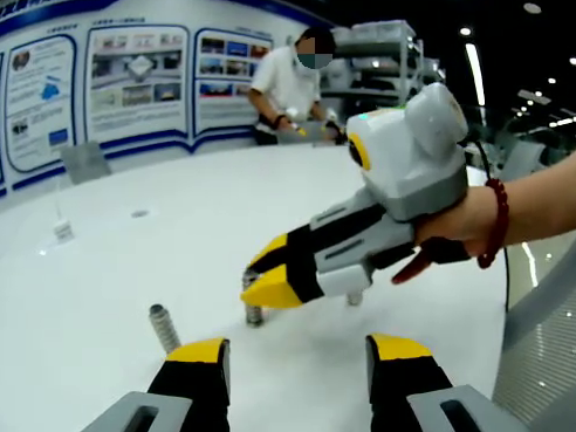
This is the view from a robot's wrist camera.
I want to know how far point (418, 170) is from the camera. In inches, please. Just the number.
4.9
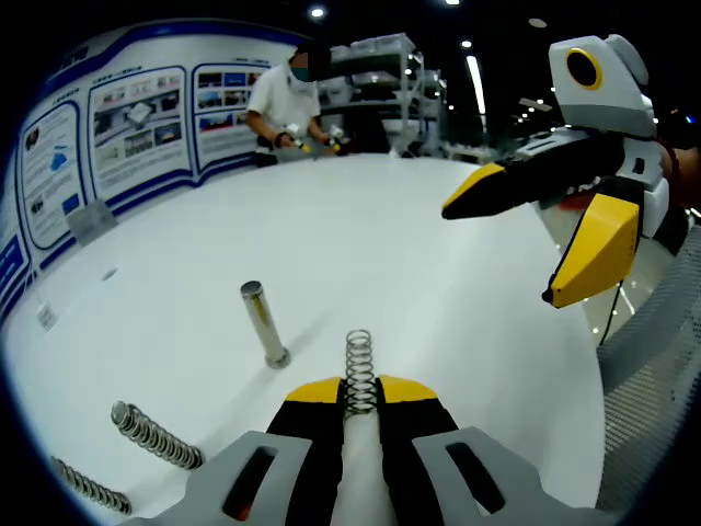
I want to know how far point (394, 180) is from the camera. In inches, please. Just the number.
24.1
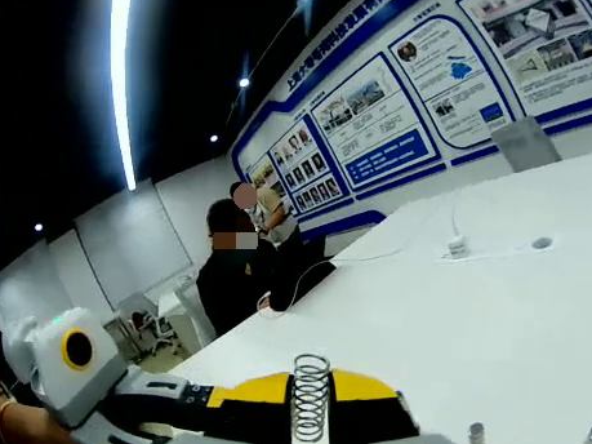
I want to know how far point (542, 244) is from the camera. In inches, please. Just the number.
12.4
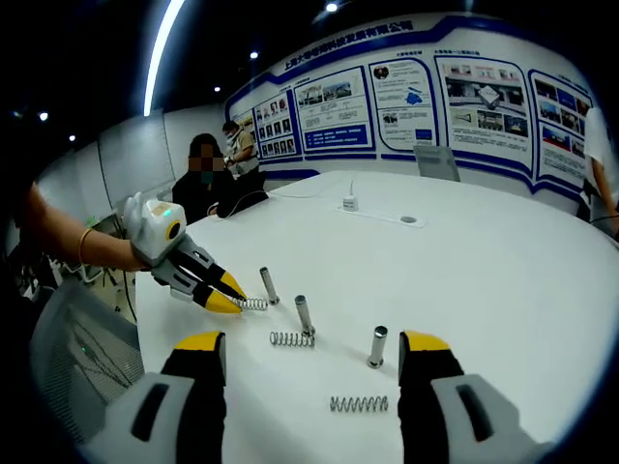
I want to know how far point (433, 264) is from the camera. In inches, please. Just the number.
11.9
